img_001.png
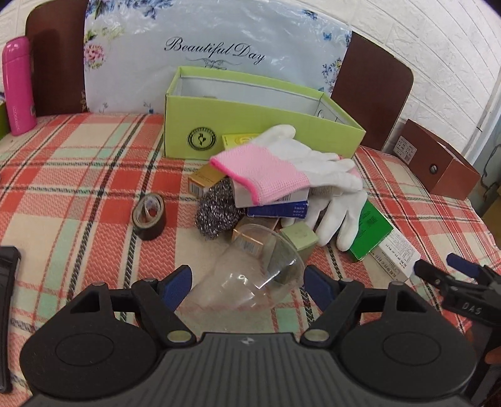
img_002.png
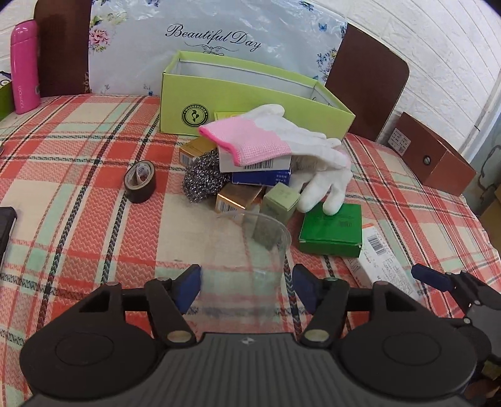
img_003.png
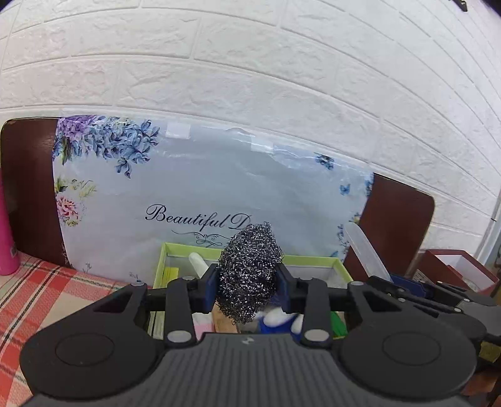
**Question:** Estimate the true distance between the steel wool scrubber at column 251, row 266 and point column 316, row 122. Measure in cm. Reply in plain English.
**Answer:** approx 24.7 cm

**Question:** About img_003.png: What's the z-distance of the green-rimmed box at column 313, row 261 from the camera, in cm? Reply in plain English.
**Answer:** It's about 35.4 cm away.

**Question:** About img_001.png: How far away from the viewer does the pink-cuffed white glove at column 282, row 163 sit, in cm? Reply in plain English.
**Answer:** It's roughly 20.0 cm from the lens.

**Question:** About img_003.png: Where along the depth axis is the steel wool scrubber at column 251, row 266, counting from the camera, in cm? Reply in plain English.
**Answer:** Roughly 13.6 cm from the viewpoint.

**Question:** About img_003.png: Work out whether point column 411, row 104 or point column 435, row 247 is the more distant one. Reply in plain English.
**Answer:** My answer is point column 435, row 247.

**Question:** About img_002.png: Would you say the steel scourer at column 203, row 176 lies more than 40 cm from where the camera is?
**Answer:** No.

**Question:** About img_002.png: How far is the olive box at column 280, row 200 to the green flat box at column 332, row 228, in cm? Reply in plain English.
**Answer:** Straight line: 8.1 cm.

